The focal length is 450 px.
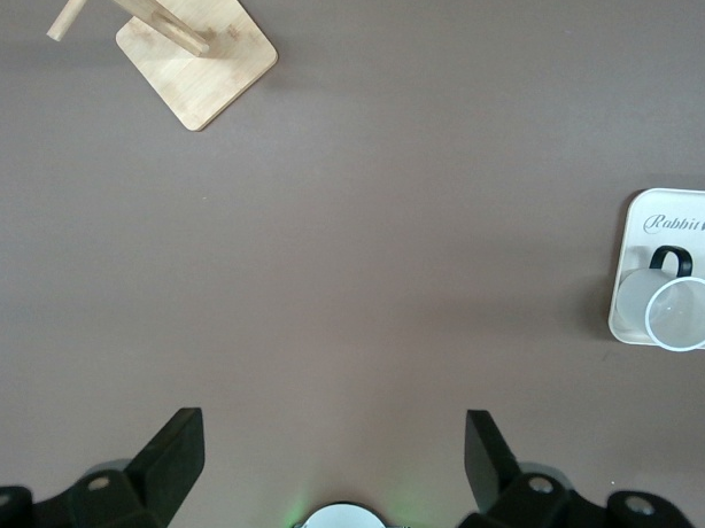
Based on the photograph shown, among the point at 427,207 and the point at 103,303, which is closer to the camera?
the point at 427,207

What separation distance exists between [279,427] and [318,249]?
0.291 metres

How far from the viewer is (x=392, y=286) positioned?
0.644 meters

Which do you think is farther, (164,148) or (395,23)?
(164,148)

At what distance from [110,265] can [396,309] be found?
0.430 m

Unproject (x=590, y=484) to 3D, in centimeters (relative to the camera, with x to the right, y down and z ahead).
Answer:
(37.4, 34.7, 68.3)

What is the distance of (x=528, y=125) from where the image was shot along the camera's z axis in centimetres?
59.0

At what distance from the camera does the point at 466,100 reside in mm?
590

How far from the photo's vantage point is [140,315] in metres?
0.678

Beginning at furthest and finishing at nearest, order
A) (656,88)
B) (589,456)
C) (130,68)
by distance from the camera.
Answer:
(589,456) > (130,68) > (656,88)

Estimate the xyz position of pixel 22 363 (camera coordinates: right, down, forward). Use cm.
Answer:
(-52.0, 15.7, 70.6)

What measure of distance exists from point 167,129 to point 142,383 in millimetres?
390

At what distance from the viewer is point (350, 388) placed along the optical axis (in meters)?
0.678

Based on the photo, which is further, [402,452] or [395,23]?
[402,452]

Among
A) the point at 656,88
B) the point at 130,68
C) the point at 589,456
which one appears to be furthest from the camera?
the point at 589,456

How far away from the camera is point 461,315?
2.118 ft

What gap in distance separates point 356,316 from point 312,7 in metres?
0.424

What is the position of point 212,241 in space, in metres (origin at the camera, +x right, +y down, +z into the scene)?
(-0.202, -0.033, 0.649)

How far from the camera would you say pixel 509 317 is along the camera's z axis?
25.26 inches

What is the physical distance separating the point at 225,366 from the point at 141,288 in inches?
6.75

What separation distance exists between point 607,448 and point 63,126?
3.063 ft

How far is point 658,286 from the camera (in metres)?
0.543

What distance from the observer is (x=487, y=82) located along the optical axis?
0.584 m
